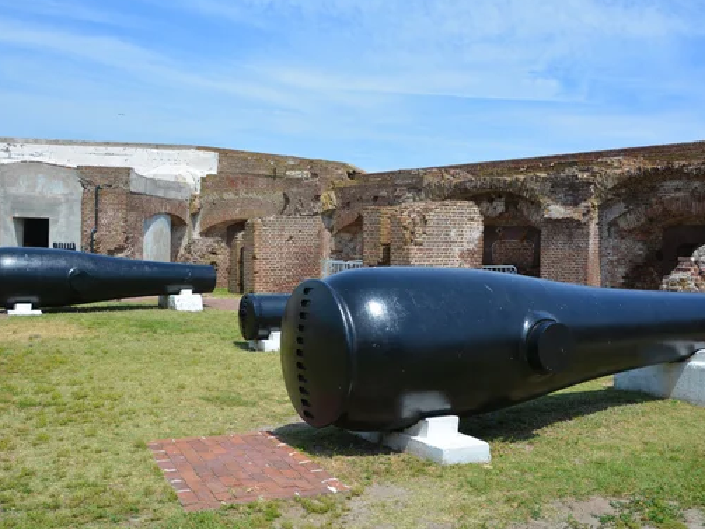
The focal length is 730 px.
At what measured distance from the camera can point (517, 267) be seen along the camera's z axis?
19.9m

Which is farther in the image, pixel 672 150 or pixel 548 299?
pixel 672 150

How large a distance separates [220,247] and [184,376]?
1393 cm

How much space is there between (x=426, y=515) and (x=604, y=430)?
2.24 metres

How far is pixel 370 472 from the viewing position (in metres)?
4.08

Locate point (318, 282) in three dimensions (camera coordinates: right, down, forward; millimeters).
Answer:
(-197, 107, 4303)

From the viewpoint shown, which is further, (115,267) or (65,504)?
(115,267)

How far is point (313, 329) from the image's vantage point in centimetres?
418

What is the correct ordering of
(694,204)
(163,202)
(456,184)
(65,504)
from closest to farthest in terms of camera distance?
(65,504)
(694,204)
(456,184)
(163,202)

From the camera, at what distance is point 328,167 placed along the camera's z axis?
2647 cm

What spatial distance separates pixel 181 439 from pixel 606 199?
1344cm

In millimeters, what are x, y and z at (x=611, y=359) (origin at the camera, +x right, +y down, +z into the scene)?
(1809, 665, 5102)

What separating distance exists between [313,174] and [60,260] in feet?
48.4

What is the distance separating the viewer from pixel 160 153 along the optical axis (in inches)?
1095

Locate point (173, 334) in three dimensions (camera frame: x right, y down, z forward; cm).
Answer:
(-245, 96, 1006)

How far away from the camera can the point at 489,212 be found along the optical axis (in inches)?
734

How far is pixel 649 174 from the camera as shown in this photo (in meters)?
15.6

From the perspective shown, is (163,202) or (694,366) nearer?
(694,366)

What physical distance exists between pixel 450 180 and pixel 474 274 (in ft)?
50.4

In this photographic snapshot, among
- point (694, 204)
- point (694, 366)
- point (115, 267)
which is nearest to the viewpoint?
point (694, 366)

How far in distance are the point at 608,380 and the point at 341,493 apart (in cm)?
449

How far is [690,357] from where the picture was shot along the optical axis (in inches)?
240

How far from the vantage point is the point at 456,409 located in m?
4.37
